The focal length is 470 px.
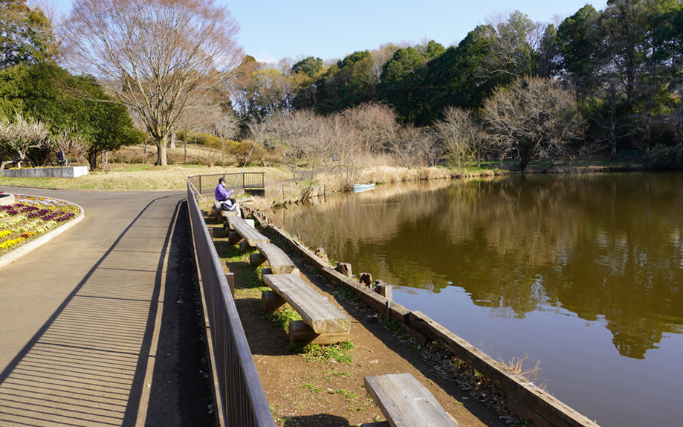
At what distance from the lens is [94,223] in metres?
14.9

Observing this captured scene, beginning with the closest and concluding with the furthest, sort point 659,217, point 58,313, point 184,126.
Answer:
point 58,313, point 659,217, point 184,126

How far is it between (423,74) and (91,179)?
44501 millimetres

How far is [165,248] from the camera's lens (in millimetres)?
11142

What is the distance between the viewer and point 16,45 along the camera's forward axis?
44.0 meters

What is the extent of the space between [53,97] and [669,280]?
3645 cm

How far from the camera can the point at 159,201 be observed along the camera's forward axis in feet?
69.1

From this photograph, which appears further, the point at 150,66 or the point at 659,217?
the point at 150,66

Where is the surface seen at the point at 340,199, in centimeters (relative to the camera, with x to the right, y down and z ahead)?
(-10, -83, 2803)

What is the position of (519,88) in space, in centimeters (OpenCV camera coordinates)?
(1764, -1235, 4715)

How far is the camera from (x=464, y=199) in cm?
2721

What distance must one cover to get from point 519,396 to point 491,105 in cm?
4597

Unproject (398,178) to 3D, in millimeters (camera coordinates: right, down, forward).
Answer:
(4671, -2910, 38917)

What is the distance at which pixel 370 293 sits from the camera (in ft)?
23.2

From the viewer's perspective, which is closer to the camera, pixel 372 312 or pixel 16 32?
pixel 372 312

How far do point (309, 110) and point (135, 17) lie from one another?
3135 cm

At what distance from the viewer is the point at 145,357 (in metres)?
5.25

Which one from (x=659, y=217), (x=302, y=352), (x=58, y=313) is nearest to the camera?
(x=302, y=352)

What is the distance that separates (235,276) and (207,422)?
490 centimetres

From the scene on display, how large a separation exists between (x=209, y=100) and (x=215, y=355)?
36.8 meters

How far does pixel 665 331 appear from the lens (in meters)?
8.01

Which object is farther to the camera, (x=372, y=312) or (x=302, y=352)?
(x=372, y=312)

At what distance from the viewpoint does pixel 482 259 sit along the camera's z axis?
1334cm
